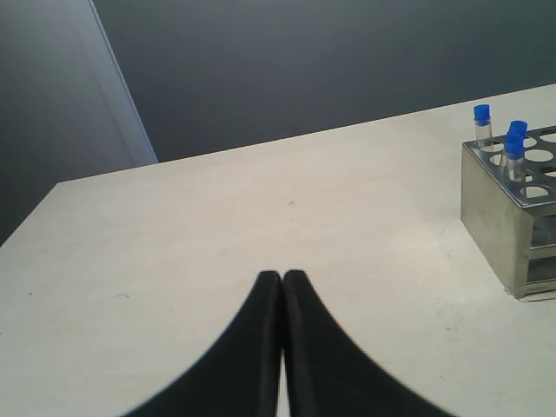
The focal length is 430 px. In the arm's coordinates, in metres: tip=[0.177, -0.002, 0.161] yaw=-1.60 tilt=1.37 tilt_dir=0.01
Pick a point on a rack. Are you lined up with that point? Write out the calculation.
Rack: pixel (491, 218)
Going straight down, the gripper lands: below the picture
Offset right in the picture ≈ 0.154 m
Offset up in the picture ≈ 0.213 m
Picture right, in the arm's axes = (cos(yaw), sin(yaw)) = (cos(-1.60), sin(-1.60)) = (-0.029, -1.000)
Picture up, in the arm's axes = (-sin(yaw), cos(yaw)) = (1.000, -0.029)
Move = offset right × picture right + offset up × picture up = 0.154 × (-0.029, -1.000) + 0.213 × (1.000, -0.029) = (0.209, -0.160) m
Goal = tip + move = (0.177, -0.002) + (0.209, -0.160) = (0.386, -0.162) m
Length of the move = √(0.209² + (-0.160)²) = 0.263 m
Lined up (within 0.02 m)? 0.263 ≥ 0.02, so no
